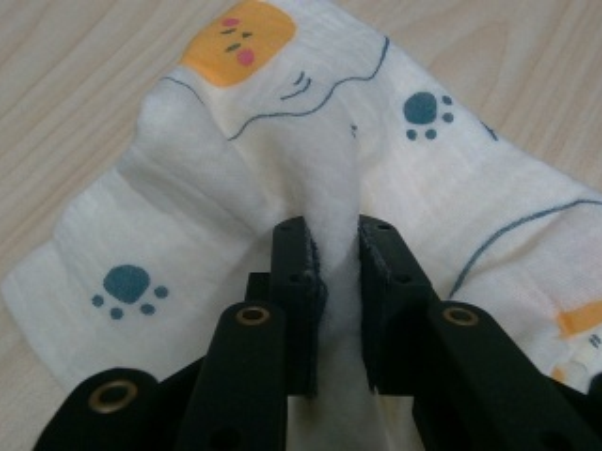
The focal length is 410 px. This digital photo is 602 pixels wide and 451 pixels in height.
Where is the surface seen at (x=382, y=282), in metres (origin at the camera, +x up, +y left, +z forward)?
(-0.011, -0.015, 0.078)

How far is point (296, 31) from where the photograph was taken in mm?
119

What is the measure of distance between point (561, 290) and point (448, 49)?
0.089 meters

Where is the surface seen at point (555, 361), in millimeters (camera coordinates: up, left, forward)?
(-28, -53, 84)

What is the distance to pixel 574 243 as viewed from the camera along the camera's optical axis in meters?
0.089

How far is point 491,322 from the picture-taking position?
0.070 meters

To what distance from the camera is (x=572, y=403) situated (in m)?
0.061

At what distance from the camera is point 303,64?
0.114 metres

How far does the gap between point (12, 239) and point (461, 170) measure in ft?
0.424

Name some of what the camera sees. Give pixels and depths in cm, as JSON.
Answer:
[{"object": "cloth", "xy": [273, 141], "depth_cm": 10.4}]

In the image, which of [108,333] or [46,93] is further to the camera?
[46,93]

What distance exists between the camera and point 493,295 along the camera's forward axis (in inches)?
3.46

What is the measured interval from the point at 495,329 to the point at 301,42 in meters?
0.092

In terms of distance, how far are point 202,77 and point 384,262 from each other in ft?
0.244

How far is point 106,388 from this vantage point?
0.058 m

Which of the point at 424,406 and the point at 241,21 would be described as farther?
the point at 241,21

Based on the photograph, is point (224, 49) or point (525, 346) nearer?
point (525, 346)

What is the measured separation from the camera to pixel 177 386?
0.212 feet
